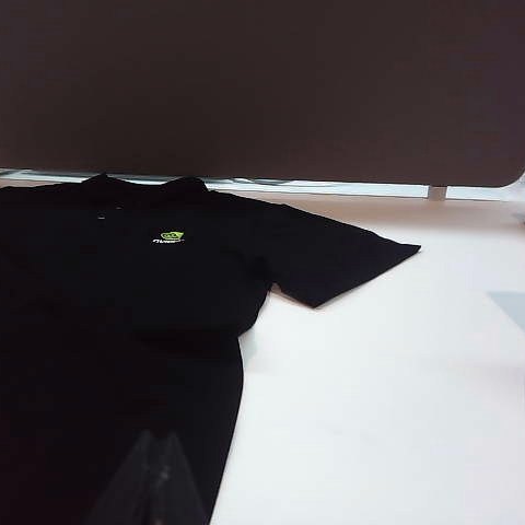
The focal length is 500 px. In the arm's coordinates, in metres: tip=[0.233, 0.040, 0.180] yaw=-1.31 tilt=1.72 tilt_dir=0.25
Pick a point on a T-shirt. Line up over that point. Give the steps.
T-shirt: at (49, 329)
Spot straight below the gripper: below the image
Gap right in the image ≈ -0.133 m
Gap up in the image ≈ 0.288 m
Image right, in the arm's axes = (cos(yaw), sin(yaw)) = (cos(-1.31), sin(-1.31)) = (0.258, -0.966)
Image up, in the arm's axes = (-sin(yaw), cos(yaw)) = (0.966, 0.258)
Move = gap right · image right + gap up · image up = -0.133 · (0.258, -0.966) + 0.288 · (0.966, 0.258) = (0.244, 0.203) m
Goal = tip + move = (0.233, 0.040) + (0.244, 0.203) = (0.477, 0.243) m
Distance to move = √(0.244² + 0.203²) = 0.317 m
Lined up before the move (within 0.02 m)? 0.317 ≥ 0.02, so no
